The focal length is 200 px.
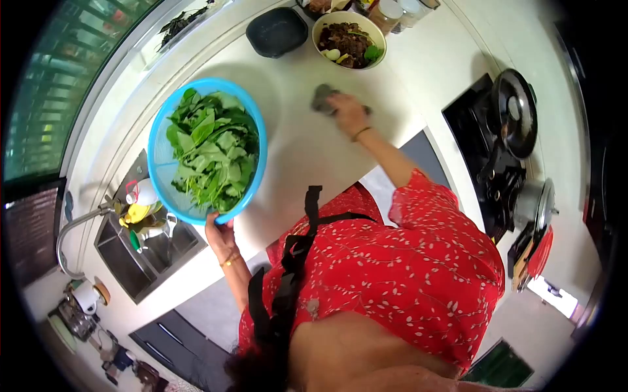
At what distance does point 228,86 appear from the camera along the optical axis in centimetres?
38.7

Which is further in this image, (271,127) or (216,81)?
(271,127)

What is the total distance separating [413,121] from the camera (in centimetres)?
56.2

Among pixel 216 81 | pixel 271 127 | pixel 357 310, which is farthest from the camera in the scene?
pixel 271 127

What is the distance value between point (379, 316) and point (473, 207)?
74.0 centimetres

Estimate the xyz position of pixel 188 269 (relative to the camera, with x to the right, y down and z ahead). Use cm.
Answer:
(-44.1, 30.6, 57.1)

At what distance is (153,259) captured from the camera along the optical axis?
717 mm

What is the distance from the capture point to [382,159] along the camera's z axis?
0.417 meters

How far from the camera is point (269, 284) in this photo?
0.814ft

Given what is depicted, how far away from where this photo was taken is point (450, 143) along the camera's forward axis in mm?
567

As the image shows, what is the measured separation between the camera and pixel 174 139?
1.348 ft

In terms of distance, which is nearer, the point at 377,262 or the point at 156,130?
the point at 377,262

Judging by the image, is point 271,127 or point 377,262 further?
point 271,127

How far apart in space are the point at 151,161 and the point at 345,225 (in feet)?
1.622

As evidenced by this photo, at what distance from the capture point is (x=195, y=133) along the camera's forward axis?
15.53 inches

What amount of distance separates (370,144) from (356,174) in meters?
0.154

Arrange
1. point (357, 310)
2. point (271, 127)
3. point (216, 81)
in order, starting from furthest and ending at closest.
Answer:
point (271, 127)
point (216, 81)
point (357, 310)

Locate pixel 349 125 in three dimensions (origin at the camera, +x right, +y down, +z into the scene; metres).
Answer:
(0.090, -0.145, 0.476)

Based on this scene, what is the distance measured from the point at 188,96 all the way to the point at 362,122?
438 mm

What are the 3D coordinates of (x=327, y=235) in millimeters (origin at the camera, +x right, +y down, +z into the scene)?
(18, 63, 244)

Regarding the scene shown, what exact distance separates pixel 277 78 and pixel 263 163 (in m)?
0.277

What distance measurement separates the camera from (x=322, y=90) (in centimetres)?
50.4

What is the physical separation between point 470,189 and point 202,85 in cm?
91.4
